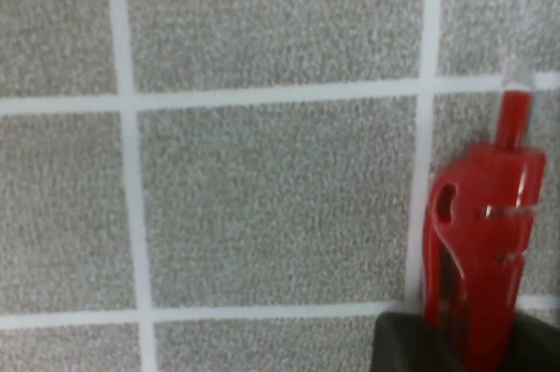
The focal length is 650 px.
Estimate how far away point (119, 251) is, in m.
0.111
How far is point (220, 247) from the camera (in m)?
0.111
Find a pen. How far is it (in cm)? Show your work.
Position in the image: (480, 243)
Endpoints: (453, 339), (508, 86)
Size in the image = √((508 - 453)² + (339 - 86)²) = 259 px
Physical size ≈ 4.2 cm
Depth = focal length · physical size / size in the image = 650 · 4.2 / 259 = 10.5 cm
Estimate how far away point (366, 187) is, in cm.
10.8
